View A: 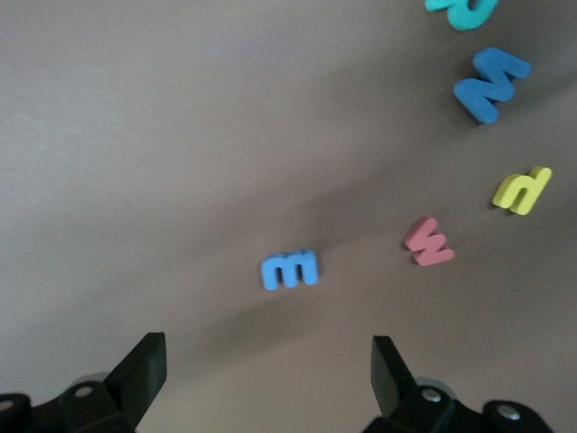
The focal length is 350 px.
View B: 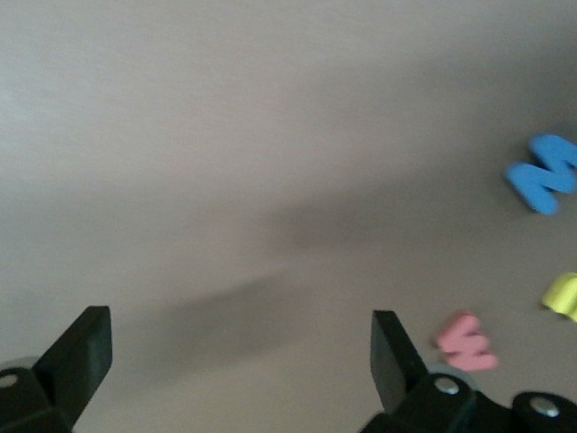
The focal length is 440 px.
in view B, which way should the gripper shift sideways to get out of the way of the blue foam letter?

left

